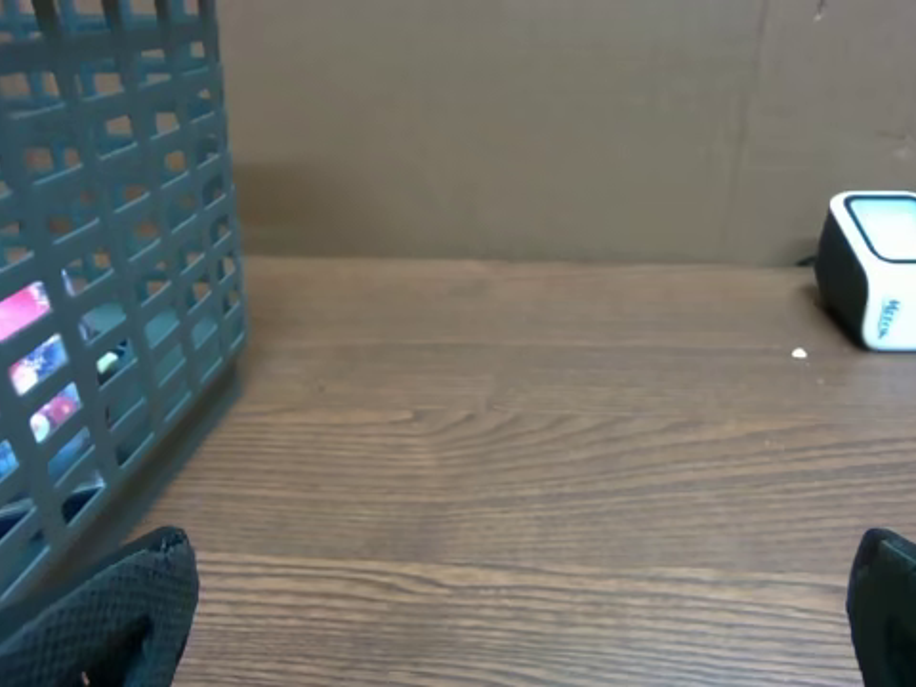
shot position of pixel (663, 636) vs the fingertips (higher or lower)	Lower.
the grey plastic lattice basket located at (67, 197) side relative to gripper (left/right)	Left.
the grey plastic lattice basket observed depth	23 centimetres.
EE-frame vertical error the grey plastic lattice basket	Up: 2 centimetres.
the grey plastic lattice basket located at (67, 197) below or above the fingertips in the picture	Above.
